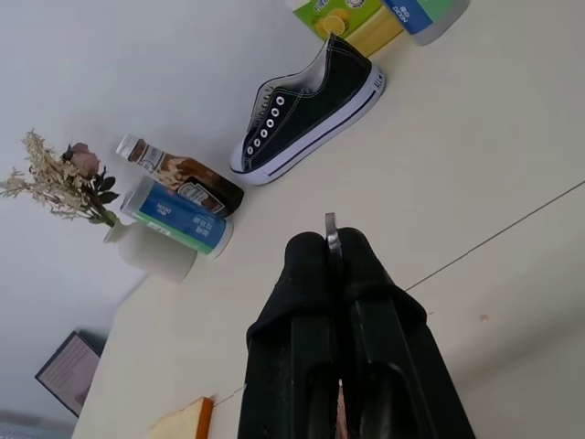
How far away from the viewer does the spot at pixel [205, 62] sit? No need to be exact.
21 inches

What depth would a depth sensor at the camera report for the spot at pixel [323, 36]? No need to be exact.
18 inches

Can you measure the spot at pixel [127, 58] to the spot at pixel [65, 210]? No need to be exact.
10 inches

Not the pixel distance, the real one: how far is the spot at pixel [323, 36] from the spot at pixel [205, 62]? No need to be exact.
7 inches

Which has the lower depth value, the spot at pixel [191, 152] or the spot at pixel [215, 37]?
the spot at pixel [215, 37]

